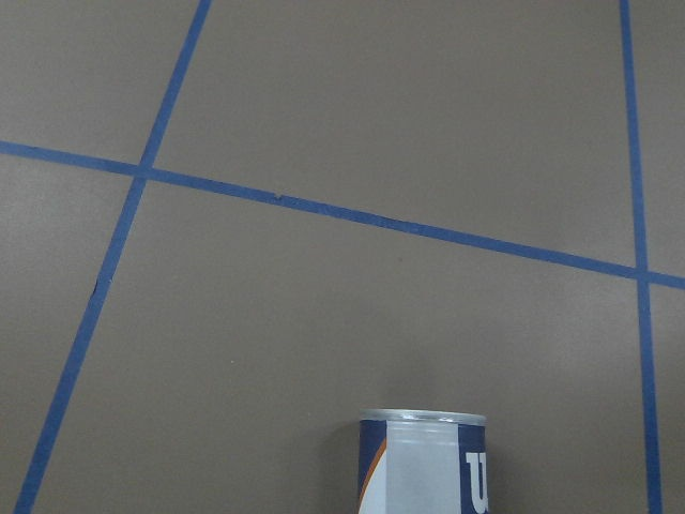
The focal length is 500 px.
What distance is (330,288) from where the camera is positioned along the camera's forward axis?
1.212 feet

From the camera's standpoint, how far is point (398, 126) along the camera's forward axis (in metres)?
0.430

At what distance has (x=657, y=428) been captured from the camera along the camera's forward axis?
0.361 metres

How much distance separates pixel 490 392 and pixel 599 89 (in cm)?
31.6

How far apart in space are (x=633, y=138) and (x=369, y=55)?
0.834ft

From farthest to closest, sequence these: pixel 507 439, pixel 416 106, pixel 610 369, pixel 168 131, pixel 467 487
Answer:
pixel 416 106 → pixel 168 131 → pixel 610 369 → pixel 507 439 → pixel 467 487

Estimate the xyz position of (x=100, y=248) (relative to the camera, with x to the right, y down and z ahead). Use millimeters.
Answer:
(-175, -7, 359)

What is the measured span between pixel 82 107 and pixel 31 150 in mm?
52

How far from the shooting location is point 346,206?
39.6cm

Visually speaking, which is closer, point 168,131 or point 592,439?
point 592,439

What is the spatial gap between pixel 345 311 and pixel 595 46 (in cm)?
37.8

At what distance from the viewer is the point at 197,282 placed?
35.9cm

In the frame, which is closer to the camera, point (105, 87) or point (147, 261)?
point (147, 261)

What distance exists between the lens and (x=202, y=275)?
36.1 centimetres

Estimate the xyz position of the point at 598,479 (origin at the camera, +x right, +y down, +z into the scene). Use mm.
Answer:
(178, 153, 344)

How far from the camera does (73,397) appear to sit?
32.2 centimetres

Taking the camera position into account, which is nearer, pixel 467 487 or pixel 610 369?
pixel 467 487

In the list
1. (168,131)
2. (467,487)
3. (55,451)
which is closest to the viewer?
(467,487)

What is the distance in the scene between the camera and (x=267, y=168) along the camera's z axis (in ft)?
1.309

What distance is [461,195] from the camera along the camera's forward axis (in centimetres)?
41.2

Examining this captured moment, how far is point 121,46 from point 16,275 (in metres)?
0.212

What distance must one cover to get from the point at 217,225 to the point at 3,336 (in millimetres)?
159

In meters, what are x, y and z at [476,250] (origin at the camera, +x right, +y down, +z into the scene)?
(0.107, -0.007, 0.396)
